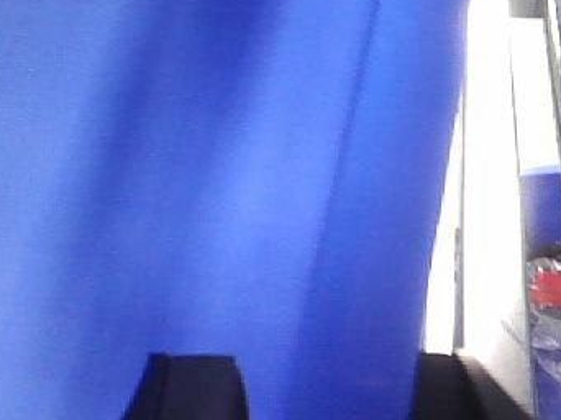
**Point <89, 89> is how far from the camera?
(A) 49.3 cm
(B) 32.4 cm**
(B)

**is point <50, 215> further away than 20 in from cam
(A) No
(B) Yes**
(A)

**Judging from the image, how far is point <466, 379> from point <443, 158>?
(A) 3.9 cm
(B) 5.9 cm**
(A)

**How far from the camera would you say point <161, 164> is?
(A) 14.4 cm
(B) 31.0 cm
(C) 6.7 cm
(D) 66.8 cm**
(B)

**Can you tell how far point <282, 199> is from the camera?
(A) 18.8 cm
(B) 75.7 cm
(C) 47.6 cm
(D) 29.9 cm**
(D)

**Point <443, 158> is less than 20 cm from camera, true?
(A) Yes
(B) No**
(A)

